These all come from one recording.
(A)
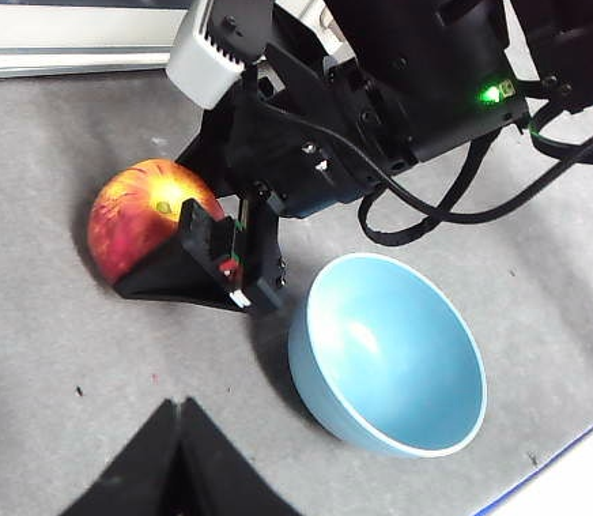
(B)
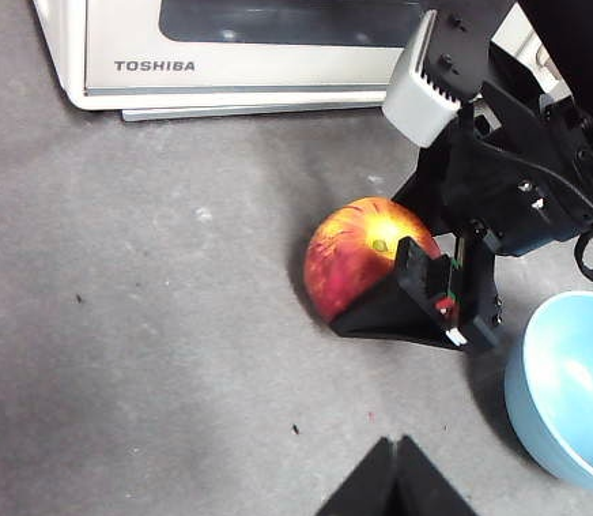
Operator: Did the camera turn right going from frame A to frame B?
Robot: No.
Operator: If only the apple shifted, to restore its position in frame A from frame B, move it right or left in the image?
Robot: Left.
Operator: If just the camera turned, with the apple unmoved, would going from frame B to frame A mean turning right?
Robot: Yes.
